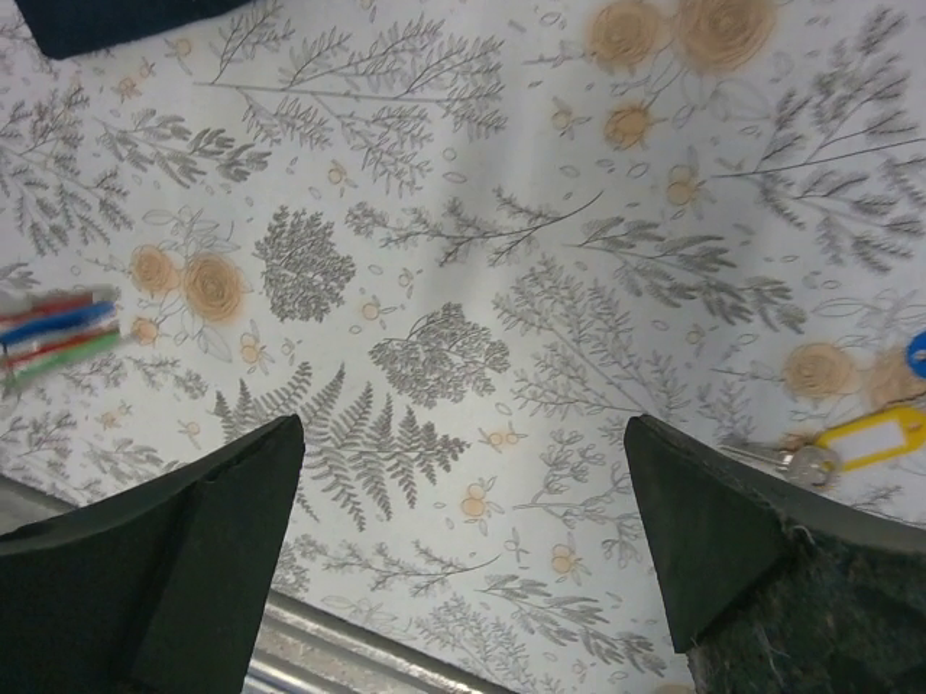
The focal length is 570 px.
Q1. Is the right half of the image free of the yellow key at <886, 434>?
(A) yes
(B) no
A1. (B) no

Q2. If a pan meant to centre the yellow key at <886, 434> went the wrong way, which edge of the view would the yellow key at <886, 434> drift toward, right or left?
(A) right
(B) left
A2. (A) right

